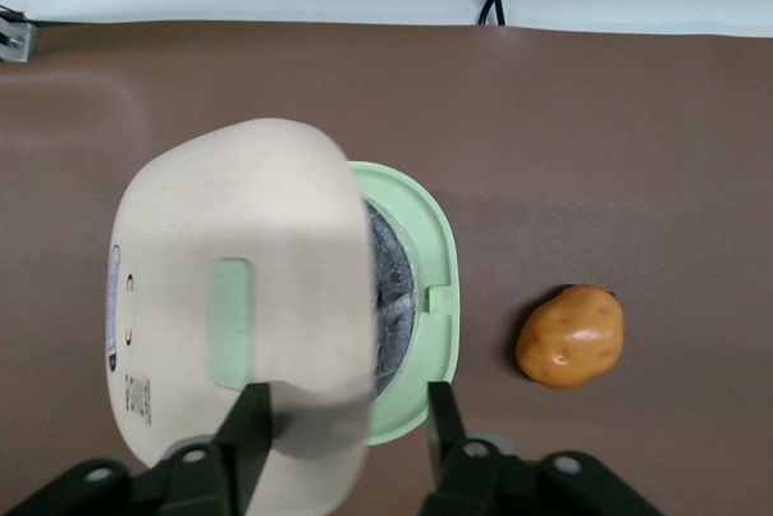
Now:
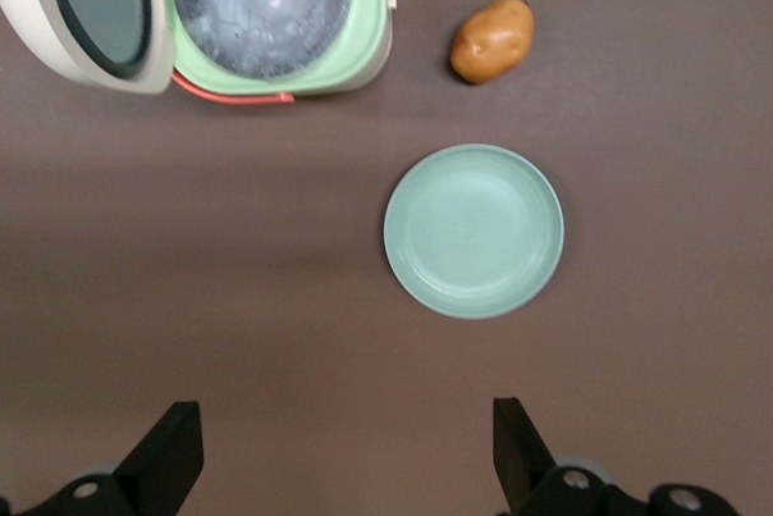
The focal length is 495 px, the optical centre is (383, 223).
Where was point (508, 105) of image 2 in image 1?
[590, 409]
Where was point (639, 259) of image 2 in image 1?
out of view
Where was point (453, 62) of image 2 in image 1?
[523, 363]
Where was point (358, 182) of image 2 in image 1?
[390, 501]
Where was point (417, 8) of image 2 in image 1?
[475, 286]
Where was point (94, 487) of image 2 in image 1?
on the gripper
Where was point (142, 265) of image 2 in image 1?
out of view
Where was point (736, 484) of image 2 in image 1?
out of view
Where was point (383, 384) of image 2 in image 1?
out of view
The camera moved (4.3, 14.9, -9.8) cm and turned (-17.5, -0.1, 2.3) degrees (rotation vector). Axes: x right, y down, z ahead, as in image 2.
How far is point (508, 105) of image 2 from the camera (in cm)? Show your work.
Match in image 1: (590, 409)
Lens distortion: small
With the camera's turn undone = (590, 409) rotated by (17.5, 0.1, -2.3) degrees = (582, 242)
Parallax in y = 242 - 105 = 137 px
Pixels from centre = 242 - 223 = 19 px
Depth = (focal length * move down - pixels from centre * move ahead) / parallax = (495 * 14.9 - 19 * (-9.8)) / 137 = (7375.5 - (-186.2)) / 137 = 7561.7 / 137 = 55.2 cm
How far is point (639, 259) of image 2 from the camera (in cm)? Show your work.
Match in image 1: out of view, so can't triangulate
Depth ~ 56.3 cm
